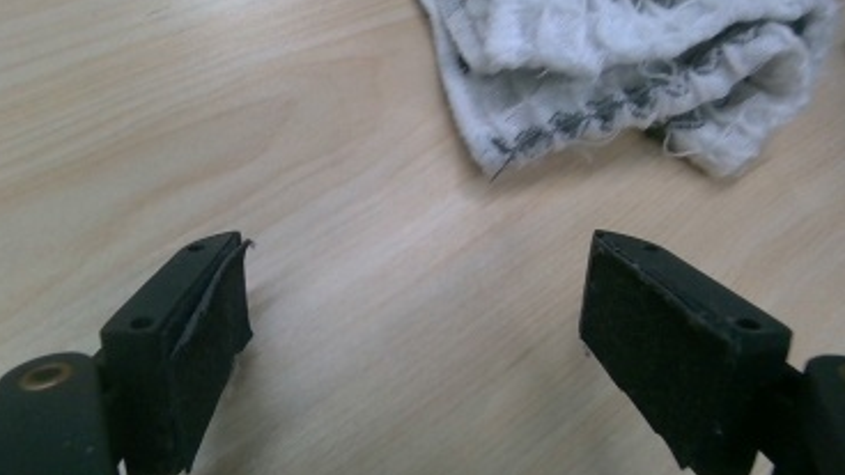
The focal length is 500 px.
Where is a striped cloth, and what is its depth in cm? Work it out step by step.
Location: (625, 49)
Endpoints: (439, 67), (818, 67)
Size in pixels = 818 - 439 = 379 px
Real size ≈ 10.0 cm
Distance = focal length × real size / size in pixels = 500 × 10.0 / 379 = 13.2 cm
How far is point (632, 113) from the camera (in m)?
0.13
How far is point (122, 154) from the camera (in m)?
0.13
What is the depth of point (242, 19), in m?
0.15
